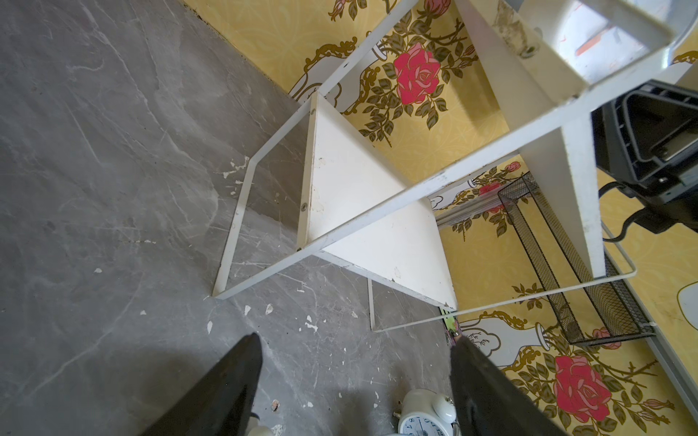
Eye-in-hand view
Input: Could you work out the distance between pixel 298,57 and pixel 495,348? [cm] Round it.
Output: 91
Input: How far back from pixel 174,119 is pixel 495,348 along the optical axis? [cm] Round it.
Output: 41
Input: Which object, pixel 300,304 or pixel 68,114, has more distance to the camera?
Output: pixel 300,304
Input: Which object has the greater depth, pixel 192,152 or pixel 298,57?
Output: pixel 298,57
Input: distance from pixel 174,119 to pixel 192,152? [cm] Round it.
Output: 5
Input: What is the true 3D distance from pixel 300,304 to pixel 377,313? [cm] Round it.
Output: 19
